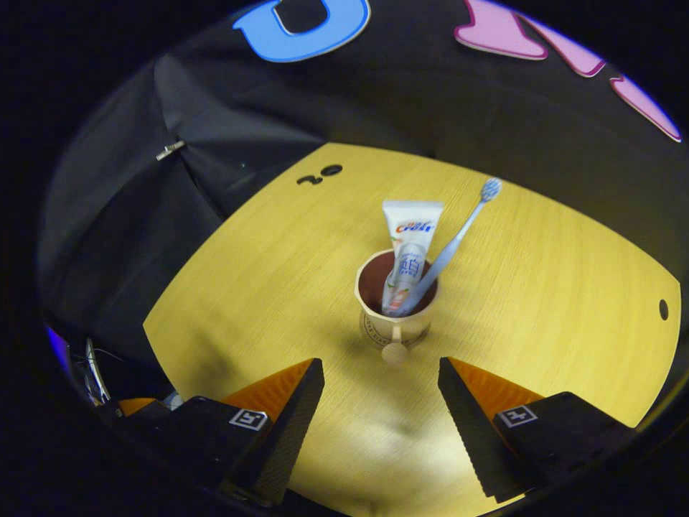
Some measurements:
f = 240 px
**Question:** What distance separates the spot at pixel <258, 374> from the camera? No need to be exact. Spell it out.
**Answer:** Eleven inches

**Question:** For this image, determine the depth of the spot at pixel <187, 262>. No need to be exact. Spell it out.
**Answer:** Nineteen inches

**Question:** So how far is the spot at pixel <423, 97> from the spot at pixel <187, 262>? No need to be exact. Spell it out.
**Answer:** Twenty-five inches

